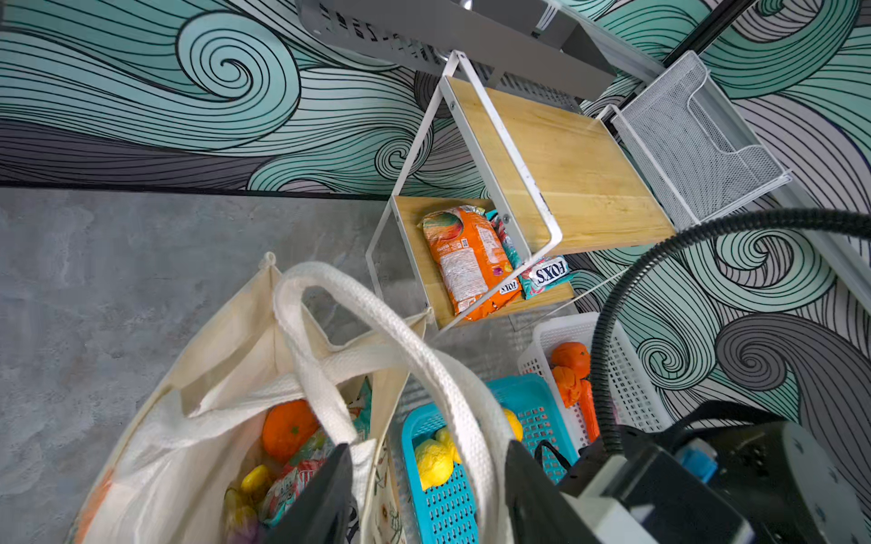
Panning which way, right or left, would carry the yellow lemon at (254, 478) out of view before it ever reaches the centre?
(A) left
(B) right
(B)
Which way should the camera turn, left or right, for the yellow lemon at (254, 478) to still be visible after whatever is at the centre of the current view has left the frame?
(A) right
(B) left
(B)
